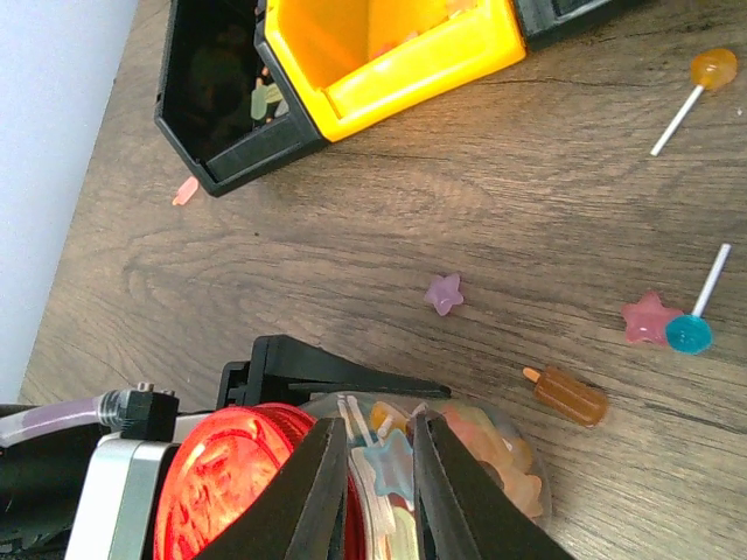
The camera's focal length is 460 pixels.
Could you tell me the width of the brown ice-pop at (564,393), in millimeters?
That'd be about 14 millimeters.

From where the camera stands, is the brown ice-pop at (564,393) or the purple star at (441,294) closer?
The brown ice-pop is nearer.

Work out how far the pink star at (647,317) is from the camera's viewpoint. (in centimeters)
Maybe 17.6 centimeters.

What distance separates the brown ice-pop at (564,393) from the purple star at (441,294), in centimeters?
Around 7.4 centimeters, point to point.

